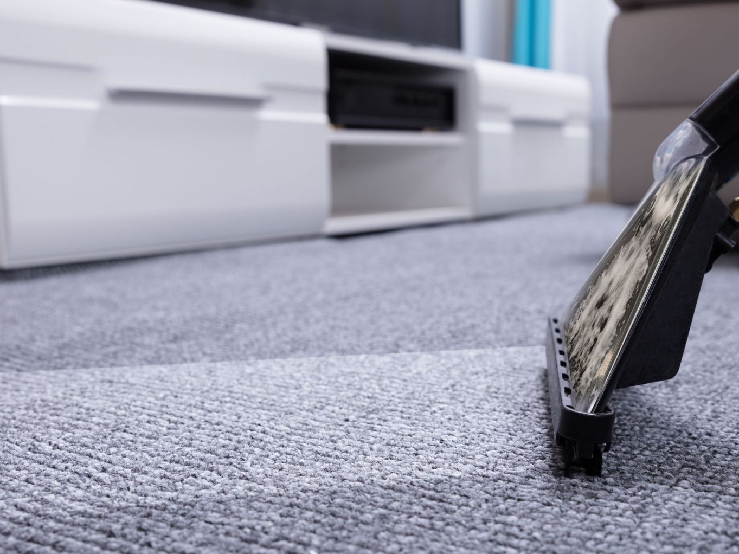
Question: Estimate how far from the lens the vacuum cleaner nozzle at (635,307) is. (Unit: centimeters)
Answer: 67.2cm

